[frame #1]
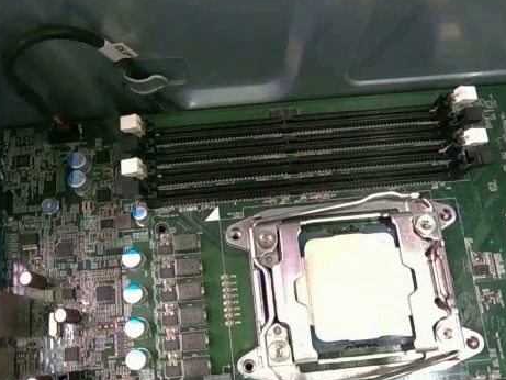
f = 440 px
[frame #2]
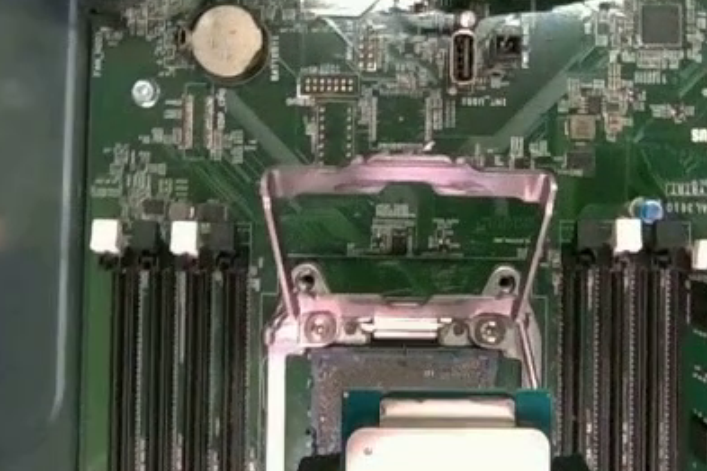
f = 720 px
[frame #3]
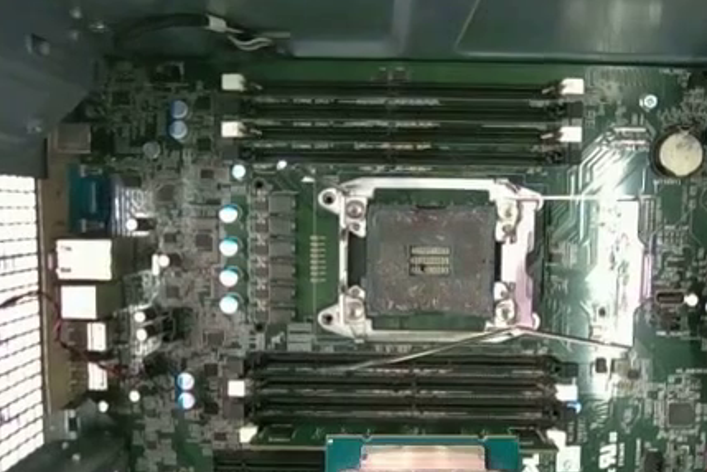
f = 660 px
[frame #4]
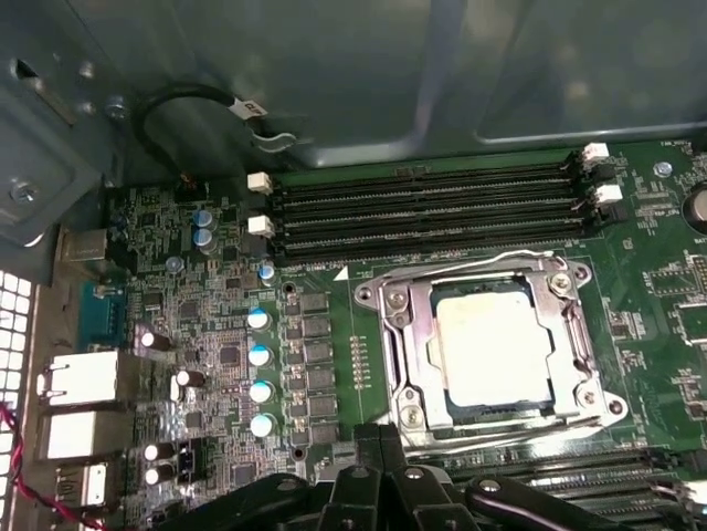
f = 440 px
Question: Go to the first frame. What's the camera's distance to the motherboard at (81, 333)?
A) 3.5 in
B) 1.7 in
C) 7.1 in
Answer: C) 7.1 in

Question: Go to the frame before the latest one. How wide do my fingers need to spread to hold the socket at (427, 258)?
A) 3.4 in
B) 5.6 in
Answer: A) 3.4 in

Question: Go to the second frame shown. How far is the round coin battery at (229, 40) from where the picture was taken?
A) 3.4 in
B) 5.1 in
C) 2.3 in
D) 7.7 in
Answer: D) 7.7 in

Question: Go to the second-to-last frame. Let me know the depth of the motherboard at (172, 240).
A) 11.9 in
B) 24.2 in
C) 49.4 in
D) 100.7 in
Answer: A) 11.9 in

